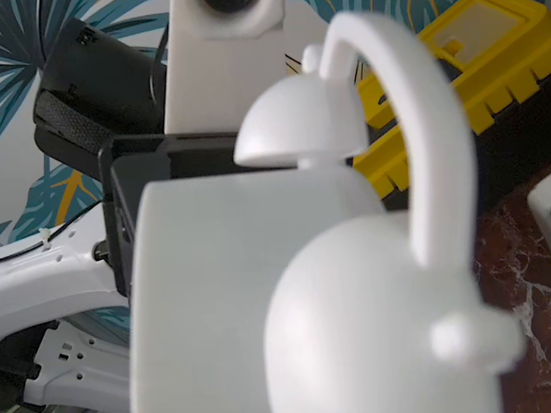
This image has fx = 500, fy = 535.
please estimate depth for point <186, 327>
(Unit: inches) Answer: 2.8 inches.
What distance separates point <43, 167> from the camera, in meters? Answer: 0.679 meters.
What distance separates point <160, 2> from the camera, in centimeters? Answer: 60.1 centimeters.
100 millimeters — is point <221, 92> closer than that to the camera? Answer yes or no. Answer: No.
